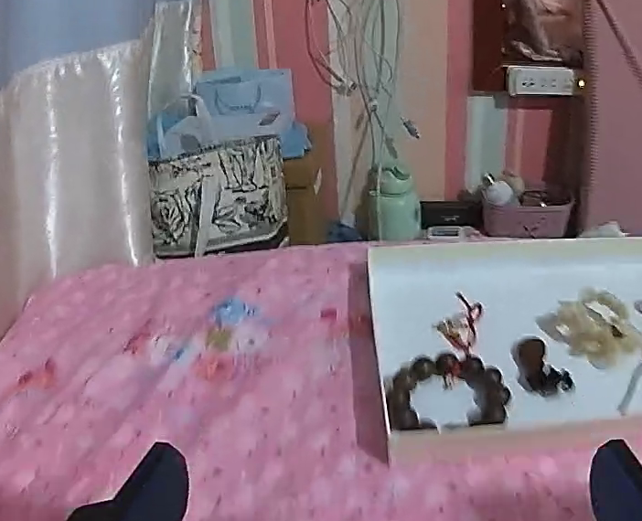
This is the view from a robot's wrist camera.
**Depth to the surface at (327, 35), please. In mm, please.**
1095 mm.

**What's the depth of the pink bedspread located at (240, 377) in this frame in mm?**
445 mm.

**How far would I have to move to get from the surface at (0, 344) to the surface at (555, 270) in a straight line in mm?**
568 mm.

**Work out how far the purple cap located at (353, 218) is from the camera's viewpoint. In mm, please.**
No purple cap visible.

